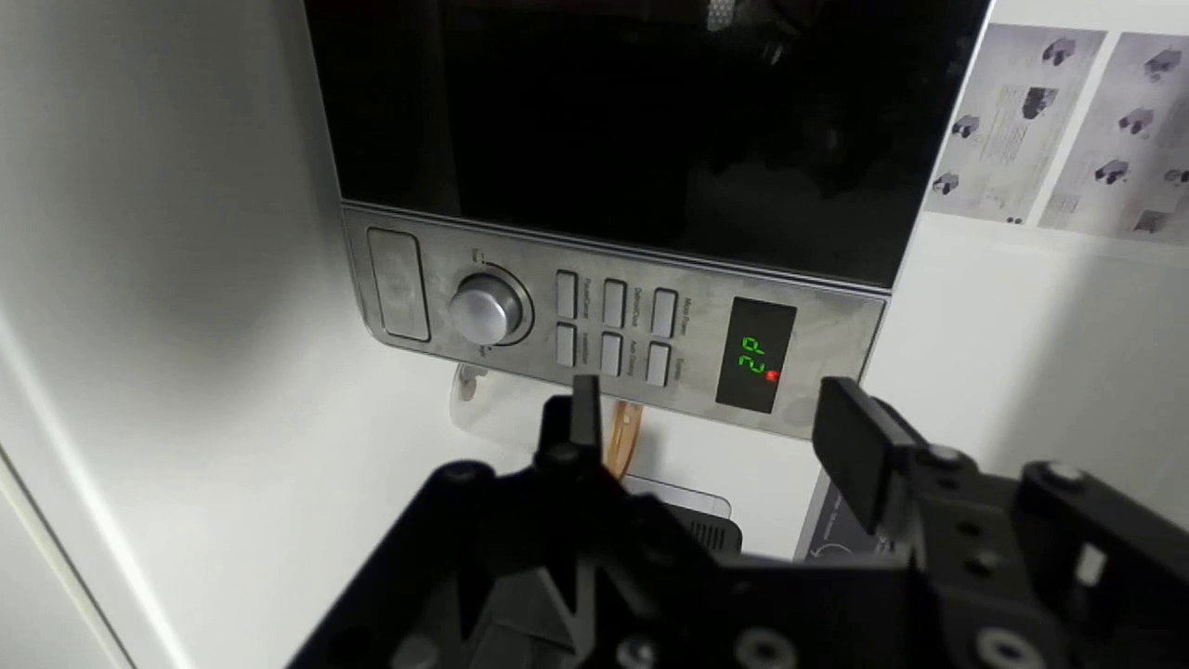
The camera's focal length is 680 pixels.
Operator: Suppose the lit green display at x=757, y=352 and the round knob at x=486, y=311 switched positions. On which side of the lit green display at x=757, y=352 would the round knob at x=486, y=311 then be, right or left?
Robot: right
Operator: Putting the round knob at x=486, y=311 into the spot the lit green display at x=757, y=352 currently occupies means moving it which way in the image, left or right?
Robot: right
